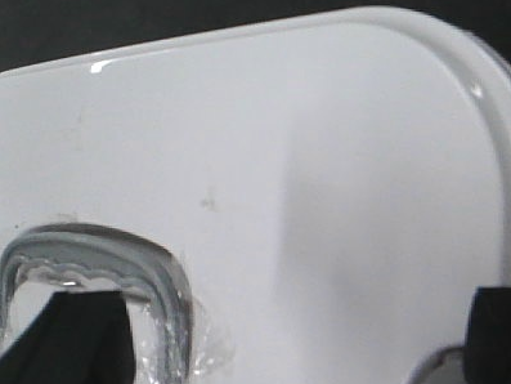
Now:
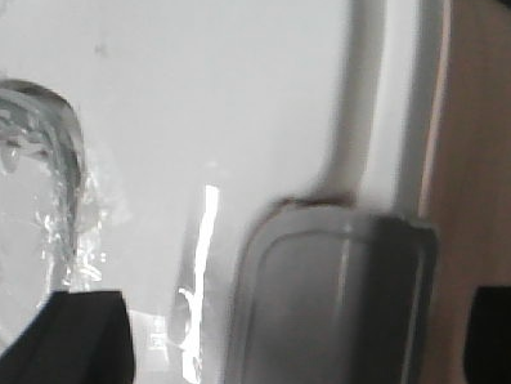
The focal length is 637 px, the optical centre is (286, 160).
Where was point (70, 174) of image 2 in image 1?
[178, 317]
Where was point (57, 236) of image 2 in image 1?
[159, 380]
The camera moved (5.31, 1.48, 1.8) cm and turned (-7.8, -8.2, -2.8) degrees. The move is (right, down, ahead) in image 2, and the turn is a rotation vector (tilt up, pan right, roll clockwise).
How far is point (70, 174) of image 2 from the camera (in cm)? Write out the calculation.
Same point in image 1: (178, 317)
Lens distortion: small
Without the rotation = (178, 317) rotated by (7.8, 8.2, 2.8) degrees = (267, 223)
Parallax in x = 267 - 70 = 197 px
Pixels from centre = 267 - 286 = -19 px
Depth = (focal length * move right - pixels from centre * move ahead) / parallax = (637 * 5.31 - (-19) * 1.8) / 197 = (3382.47 - (-34.2)) / 197 = 3416.67 / 197 = 17.3 cm
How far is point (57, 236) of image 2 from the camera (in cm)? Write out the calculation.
Same point in image 1: (159, 380)
Lens distortion: small
Without the rotation = (159, 380) rotated by (7.8, 8.2, 2.8) degrees = (247, 280)
Parallax in x = 247 - 57 = 190 px
Pixels from centre = 247 - 286 = -39 px
Depth = (focal length * move right - pixels from centre * move ahead) / parallax = (637 * 5.31 - (-39) * 1.8) / 190 = (3382.47 - (-70.2)) / 190 = 3452.67 / 190 = 18.2 cm
